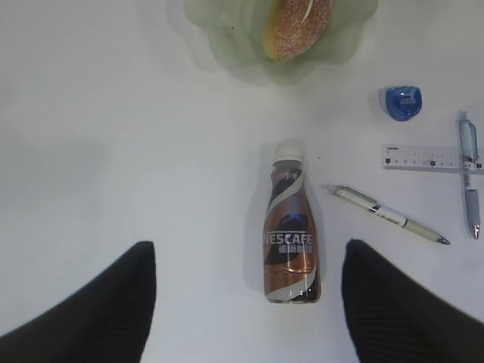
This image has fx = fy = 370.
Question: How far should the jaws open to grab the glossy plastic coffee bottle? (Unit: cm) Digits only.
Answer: 5.4

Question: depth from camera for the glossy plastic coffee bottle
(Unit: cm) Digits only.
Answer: 37.3

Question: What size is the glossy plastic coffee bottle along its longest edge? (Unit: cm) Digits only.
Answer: 14.6

